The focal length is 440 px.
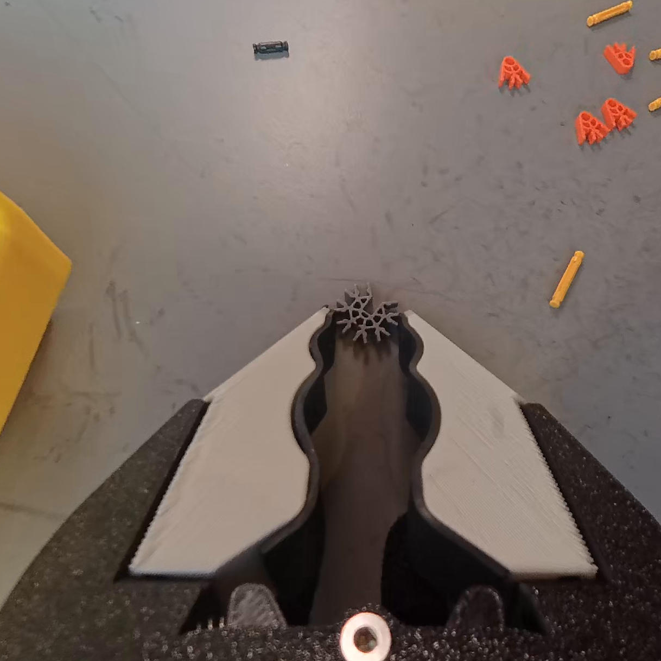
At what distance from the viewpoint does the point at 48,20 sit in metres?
0.202

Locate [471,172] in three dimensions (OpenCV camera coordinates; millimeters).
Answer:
(59, -64, 178)

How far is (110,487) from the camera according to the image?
0.258 feet

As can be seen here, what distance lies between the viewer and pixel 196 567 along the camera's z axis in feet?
0.208

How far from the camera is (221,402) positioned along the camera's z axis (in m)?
0.098

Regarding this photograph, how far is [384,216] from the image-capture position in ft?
0.562

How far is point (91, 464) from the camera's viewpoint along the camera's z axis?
0.461 feet

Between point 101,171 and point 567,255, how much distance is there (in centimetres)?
18.0

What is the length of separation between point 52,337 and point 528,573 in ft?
0.515

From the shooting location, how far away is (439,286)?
16.1cm

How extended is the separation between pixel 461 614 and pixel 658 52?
25.6cm

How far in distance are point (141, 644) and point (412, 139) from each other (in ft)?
0.603

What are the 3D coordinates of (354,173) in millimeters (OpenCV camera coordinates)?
(11, -62, 178)

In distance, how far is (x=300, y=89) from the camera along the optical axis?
0.629ft

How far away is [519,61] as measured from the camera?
0.198 meters

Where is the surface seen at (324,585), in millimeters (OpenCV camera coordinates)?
(-1, 77, 127)
